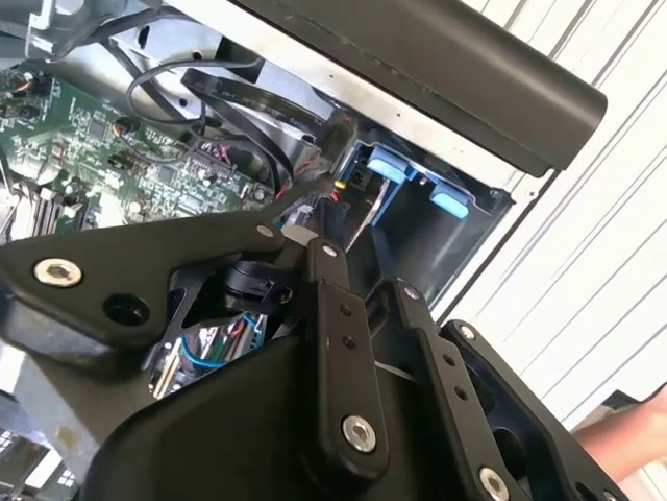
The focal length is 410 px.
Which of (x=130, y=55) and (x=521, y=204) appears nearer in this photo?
(x=521, y=204)

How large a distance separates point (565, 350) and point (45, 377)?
428mm

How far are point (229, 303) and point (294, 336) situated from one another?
2.7 cm

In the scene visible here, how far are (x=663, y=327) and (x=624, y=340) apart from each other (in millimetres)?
34

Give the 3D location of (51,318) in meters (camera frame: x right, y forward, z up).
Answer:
(-0.043, 0.062, -0.011)

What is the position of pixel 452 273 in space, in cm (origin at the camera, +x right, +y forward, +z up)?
(5.7, 19.5, -1.2)

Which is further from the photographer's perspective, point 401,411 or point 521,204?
point 521,204

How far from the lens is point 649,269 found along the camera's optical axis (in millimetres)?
349

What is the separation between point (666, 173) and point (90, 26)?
1.286 ft

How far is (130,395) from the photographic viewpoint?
67 millimetres

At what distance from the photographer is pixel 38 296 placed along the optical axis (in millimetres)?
63

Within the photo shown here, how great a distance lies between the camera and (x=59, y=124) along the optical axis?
0.314 meters

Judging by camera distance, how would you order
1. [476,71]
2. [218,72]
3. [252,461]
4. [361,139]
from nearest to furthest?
[252,461], [476,71], [361,139], [218,72]

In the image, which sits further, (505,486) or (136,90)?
(136,90)

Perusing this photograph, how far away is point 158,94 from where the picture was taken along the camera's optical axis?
30.8cm

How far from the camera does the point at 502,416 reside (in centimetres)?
10.0

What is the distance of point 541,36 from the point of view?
28.0 cm

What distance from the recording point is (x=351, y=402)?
0.071m

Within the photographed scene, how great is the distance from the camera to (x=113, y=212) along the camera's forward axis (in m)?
0.340

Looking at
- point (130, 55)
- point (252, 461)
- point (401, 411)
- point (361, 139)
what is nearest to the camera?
point (252, 461)

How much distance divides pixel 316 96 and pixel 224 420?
186mm

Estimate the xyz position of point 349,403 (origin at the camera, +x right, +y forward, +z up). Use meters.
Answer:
(0.003, 0.071, -0.027)
